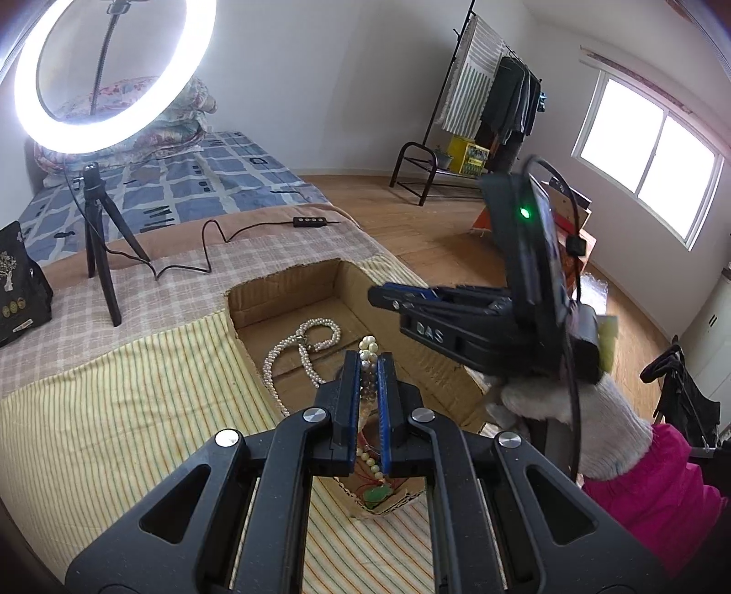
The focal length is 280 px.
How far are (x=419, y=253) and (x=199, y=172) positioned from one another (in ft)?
3.190

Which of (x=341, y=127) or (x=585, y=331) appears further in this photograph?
(x=341, y=127)

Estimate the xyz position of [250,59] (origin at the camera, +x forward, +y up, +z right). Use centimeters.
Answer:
(100.7, 119.5, -60.9)

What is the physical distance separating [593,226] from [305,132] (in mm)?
2993

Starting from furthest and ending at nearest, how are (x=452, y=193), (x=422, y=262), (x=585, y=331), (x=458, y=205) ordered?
(x=452, y=193) > (x=458, y=205) > (x=422, y=262) > (x=585, y=331)

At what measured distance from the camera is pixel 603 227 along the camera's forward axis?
88.15 inches

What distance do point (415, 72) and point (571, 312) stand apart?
220.3cm

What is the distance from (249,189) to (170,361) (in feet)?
1.748

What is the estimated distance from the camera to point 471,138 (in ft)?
6.245

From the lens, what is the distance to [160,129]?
677mm

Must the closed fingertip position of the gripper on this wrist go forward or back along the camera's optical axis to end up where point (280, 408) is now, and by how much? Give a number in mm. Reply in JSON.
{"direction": "forward", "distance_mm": 66}

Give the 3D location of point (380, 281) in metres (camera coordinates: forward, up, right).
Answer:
(0.449, 0.011, 0.022)

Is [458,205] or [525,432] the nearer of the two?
[525,432]

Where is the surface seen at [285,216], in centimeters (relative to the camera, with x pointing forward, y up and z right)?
(55.4, 14.9, -16.9)

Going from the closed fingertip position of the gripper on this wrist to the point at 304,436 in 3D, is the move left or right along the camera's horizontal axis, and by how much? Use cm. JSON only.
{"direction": "left", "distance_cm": 1.7}

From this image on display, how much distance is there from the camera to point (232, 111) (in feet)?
3.832

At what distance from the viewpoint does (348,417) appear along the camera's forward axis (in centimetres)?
7.8

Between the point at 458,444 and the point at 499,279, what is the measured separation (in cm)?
141.6

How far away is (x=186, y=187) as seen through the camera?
0.606m

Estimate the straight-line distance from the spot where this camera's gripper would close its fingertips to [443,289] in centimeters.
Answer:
11.8

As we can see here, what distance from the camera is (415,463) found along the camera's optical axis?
0.064 metres

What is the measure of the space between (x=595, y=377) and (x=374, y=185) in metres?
1.949

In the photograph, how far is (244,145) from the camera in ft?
3.328

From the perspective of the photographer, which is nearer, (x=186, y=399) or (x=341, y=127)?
(x=186, y=399)

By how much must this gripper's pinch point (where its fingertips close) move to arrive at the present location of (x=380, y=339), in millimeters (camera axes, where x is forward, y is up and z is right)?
(218, -29, 18)

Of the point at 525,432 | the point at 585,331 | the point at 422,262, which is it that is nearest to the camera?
the point at 585,331

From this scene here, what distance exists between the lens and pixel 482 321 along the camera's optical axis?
0.132 m
